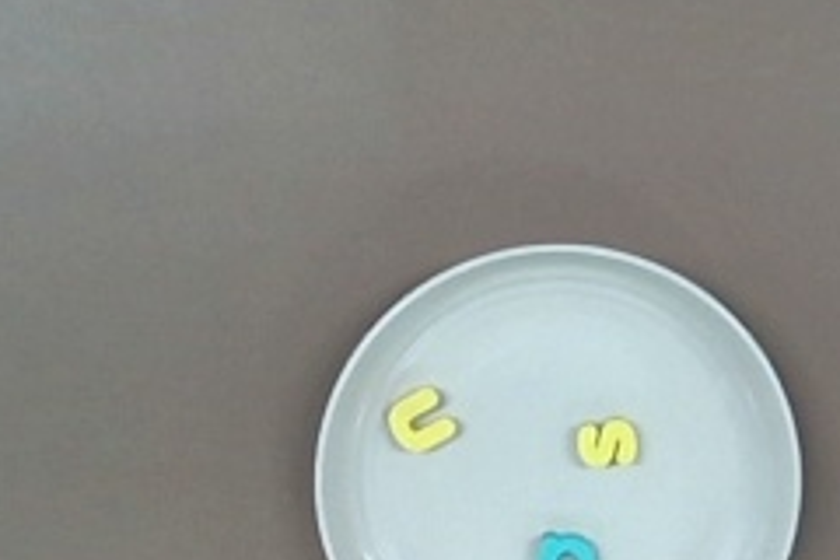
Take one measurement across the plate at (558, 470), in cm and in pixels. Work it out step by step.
Real size ≈ 19.8 cm
Edge pixels: (316, 483), (799, 483)
Size in the image = 799 - 316 = 483 px
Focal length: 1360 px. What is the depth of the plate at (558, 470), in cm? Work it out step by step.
Depth = focal length · real size / size in the image = 1360 · 19.8 / 483 = 55.8 cm
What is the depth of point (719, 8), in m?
0.55
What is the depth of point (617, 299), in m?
0.55
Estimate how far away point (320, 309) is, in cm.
56.3
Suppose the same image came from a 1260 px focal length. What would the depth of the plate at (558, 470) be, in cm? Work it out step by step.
Depth = focal length · real size / size in the image = 1260 · 19.8 / 483 = 51.7 cm
